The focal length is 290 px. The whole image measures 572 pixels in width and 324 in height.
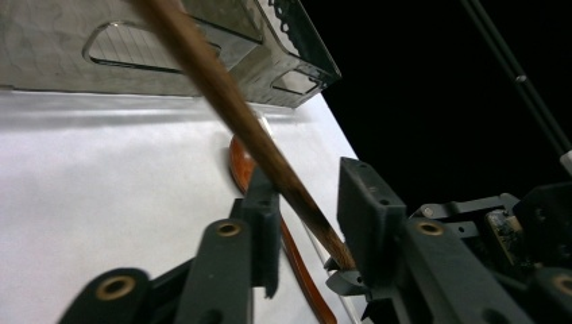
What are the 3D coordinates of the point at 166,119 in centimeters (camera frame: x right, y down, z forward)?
(-8.9, -3.2, 21.8)

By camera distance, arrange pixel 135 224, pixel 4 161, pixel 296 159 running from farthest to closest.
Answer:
1. pixel 296 159
2. pixel 135 224
3. pixel 4 161

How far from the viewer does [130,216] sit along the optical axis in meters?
0.163

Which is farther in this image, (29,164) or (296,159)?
(296,159)

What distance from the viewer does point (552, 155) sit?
0.893 m

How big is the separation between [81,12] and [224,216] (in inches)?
5.75

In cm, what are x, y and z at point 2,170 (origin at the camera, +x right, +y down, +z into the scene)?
(-12.6, 0.4, 12.9)

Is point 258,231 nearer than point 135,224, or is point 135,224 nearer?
point 258,231

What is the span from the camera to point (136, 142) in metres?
0.189

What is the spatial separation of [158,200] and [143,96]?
0.261 ft

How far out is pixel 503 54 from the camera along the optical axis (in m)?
0.901

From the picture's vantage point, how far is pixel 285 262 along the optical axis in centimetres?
24.4

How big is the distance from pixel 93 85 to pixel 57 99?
2.0 centimetres

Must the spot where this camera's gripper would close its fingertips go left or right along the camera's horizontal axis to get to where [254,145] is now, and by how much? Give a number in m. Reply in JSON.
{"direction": "left", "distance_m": 0.018}

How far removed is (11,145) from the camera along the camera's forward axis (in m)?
0.136

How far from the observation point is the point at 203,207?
0.206 meters

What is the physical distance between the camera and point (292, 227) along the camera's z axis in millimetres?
276

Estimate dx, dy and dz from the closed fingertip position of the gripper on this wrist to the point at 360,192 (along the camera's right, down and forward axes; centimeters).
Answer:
(1.2, 0.1, -3.0)

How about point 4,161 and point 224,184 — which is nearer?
point 4,161

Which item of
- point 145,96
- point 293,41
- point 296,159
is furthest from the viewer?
point 293,41

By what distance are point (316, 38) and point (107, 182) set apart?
0.318m

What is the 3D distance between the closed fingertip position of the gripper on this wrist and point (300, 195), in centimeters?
2.5

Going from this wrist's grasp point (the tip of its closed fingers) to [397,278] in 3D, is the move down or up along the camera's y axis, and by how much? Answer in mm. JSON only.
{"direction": "down", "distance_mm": 23}

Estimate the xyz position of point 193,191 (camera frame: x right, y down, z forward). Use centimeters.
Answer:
(-6.5, 2.0, 20.6)

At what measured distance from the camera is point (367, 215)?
8.0cm

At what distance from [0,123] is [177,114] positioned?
0.107 metres

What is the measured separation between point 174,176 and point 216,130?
0.070 m
